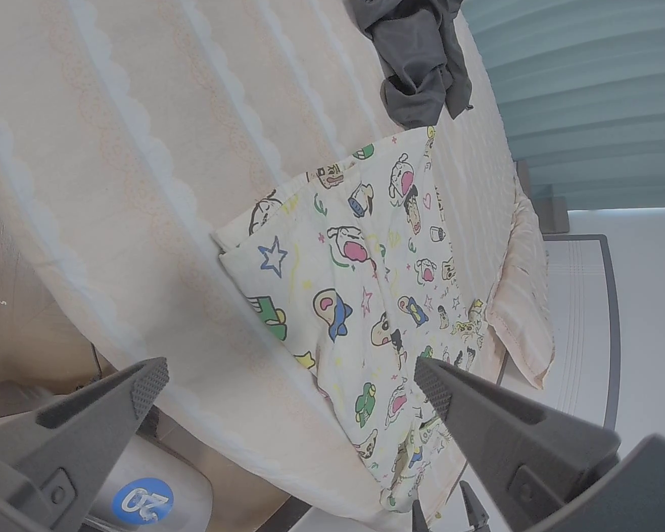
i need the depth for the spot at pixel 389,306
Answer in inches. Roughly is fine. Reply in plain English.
The depth of the spot at pixel 389,306 is 12 in.

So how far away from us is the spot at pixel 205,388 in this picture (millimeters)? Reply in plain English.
In this image, the depth of the spot at pixel 205,388 is roughly 158 mm.

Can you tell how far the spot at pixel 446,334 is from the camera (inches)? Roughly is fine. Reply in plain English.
In camera coordinates, the spot at pixel 446,334 has a depth of 17 in.

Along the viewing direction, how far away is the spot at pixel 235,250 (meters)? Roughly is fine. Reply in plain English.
The z-distance from the camera to the spot at pixel 235,250 is 0.14 m.

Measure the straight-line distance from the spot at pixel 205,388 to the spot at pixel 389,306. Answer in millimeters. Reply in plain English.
The real-world distance between the spot at pixel 205,388 and the spot at pixel 389,306 is approximately 205 mm.

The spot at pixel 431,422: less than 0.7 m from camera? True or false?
True.

